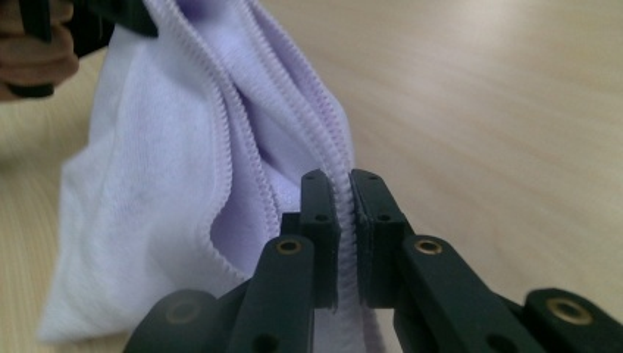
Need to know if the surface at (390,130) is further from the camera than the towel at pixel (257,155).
Yes

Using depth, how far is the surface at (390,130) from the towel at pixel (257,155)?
12.5 cm

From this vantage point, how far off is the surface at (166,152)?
15.0 cm

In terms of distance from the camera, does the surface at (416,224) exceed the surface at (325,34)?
No

